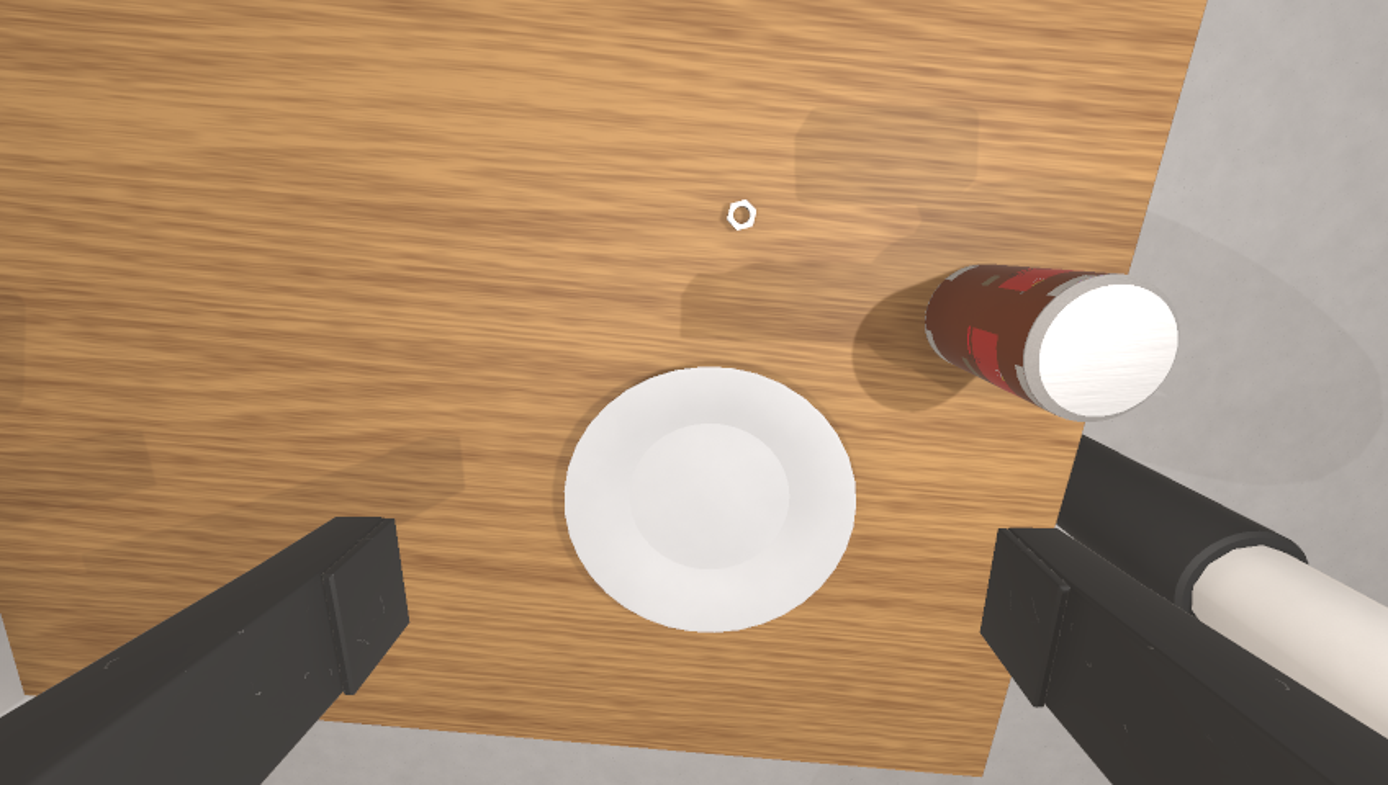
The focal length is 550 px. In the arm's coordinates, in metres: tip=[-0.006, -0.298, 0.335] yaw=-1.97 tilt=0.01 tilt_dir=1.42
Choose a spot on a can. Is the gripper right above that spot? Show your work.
Can: at (1056, 336)
Spot straight below the gripper: (702, 332)
Gap right in the picture ~ 0.151 m
Gap up in the picture ~ 0.019 m
Picture right, in the arm's axes = (cos(yaw), sin(yaw)) = (cos(-1.97), sin(-1.97)) = (-0.389, -0.921)
Picture up, in the arm's axes = (-sin(yaw), cos(yaw)) = (0.921, -0.389)
Move = gap right * picture right + gap up * picture up = 0.151 * (-0.389, -0.921) + 0.019 * (0.921, -0.389) = (-0.041, -0.146) m
New position = tip + move = (-0.006, -0.298) + (-0.041, -0.146) = (-0.047, -0.444) m
Distance to move = sqrt((-0.041)**2 + (-0.146)**2) = 0.152 m
Lined up (within 0.02 m)? 0.152 >= 0.02, so no
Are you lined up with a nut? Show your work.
Nut: at (750, 210)
Spot straight below the gripper: (702, 332)
Gap right in the picture ~ 0.028 m
Gap up in the picture ~ 0.076 m
Picture right, in the arm's axes = (cos(yaw), sin(yaw)) = (cos(-1.97), sin(-1.97)) = (-0.389, -0.921)
Picture up, in the arm's axes = (-sin(yaw), cos(yaw)) = (0.921, -0.389)
Move = gap right * picture right + gap up * picture up = 0.028 * (-0.389, -0.921) + 0.076 * (0.921, -0.389) = (0.059, -0.055) m
New position = tip + move = (-0.006, -0.298) + (0.059, -0.055) = (0.053, -0.353) m
Distance to move = sqrt(0.059**2 + (-0.055)**2) = 0.081 m
Lined up (within 0.02 m)? 0.081 >= 0.02, so no
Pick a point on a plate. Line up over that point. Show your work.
Plate: at (709, 499)
Spot straight below the gripper: (702, 332)
Gap right in the picture ~ 0.005 m
Gap up in the picture ~ -0.118 m
Picture right, in the arm's axes = (cos(yaw), sin(yaw)) = (cos(-1.97), sin(-1.97)) = (-0.389, -0.921)
Picture up, in the arm's axes = (-sin(yaw), cos(yaw)) = (0.921, -0.389)
Move = gap right * picture right + gap up * picture up = 0.005 * (-0.389, -0.921) + (-0.118) * (0.921, -0.389) = (-0.111, 0.041) m
New position = tip + move = (-0.006, -0.298) + (-0.111, 0.041) = (-0.117, -0.257) m
Distance to move = sqrt((-0.111)**2 + 0.041**2) = 0.118 m
Lined up before the move (within 0.02 m)? 0.118 >= 0.02, so no
